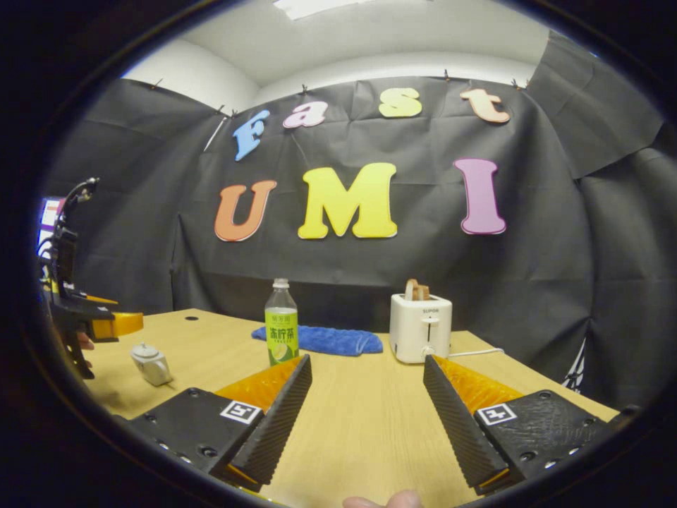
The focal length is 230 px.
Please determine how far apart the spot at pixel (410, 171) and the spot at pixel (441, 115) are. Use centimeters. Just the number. 37.3
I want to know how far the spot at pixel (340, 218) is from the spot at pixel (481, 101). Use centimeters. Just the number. 88.7
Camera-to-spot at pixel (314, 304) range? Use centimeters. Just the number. 75.3
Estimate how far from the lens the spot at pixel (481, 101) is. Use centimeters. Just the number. 63.0
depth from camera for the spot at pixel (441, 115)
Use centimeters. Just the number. 71.0
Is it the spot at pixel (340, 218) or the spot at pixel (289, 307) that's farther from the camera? spot at pixel (340, 218)
